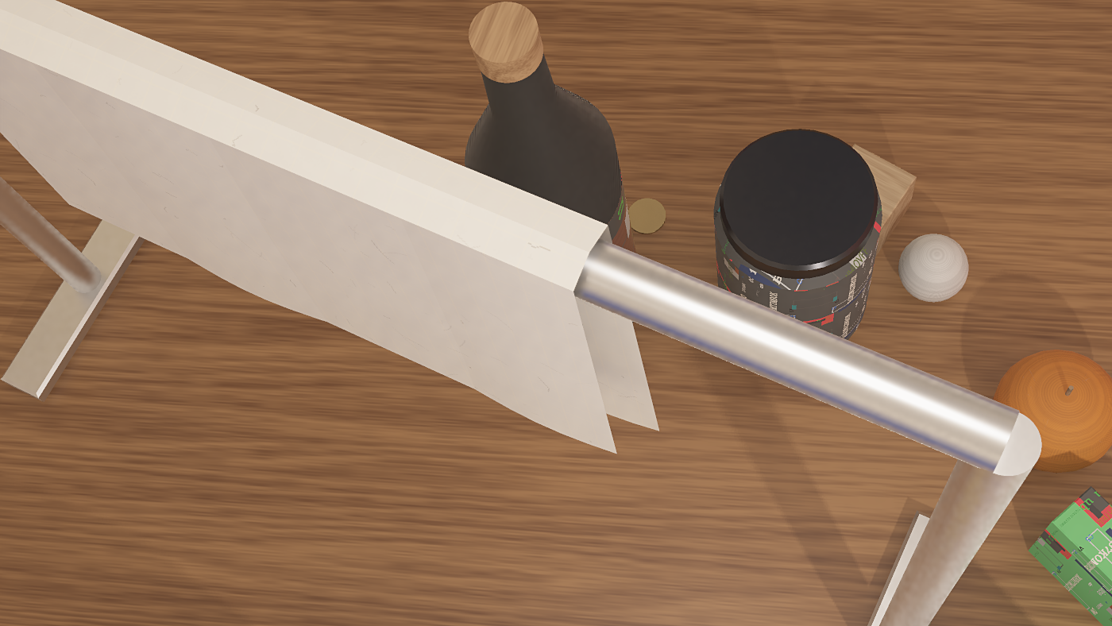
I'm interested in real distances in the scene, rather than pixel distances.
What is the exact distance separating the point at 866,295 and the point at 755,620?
0.633 feet

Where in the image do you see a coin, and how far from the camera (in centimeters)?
[646, 216], 92.0 centimeters

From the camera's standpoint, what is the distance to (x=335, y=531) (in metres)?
0.874

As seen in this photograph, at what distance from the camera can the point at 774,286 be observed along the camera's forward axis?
0.767 m

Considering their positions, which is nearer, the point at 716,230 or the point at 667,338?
the point at 716,230

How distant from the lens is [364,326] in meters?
0.610

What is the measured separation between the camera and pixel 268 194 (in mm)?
504

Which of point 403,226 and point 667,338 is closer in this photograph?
point 403,226

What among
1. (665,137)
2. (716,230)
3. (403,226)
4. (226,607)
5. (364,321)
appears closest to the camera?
(403,226)

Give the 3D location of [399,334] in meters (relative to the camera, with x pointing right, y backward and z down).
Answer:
(-0.063, -0.593, 0.009)

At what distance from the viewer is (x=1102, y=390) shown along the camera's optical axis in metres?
0.789

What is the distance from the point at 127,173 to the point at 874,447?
1.532 feet

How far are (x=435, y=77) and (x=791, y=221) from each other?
0.316m

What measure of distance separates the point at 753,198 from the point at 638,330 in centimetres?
15.7

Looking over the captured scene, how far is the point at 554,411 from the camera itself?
1.894ft

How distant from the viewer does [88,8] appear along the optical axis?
1032mm

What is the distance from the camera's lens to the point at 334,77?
0.987 m

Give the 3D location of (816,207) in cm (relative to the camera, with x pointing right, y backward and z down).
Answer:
(13.3, -75.9, -5.4)
